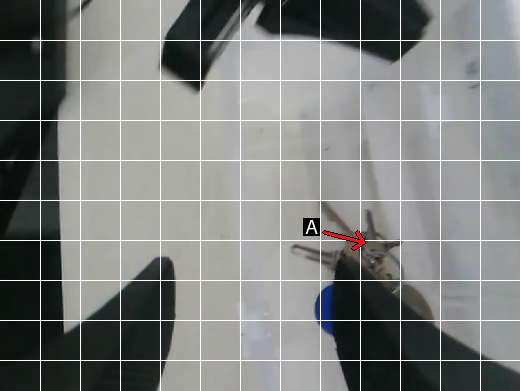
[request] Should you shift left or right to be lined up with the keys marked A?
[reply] right
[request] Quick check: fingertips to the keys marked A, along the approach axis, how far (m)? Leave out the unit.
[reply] 0.214
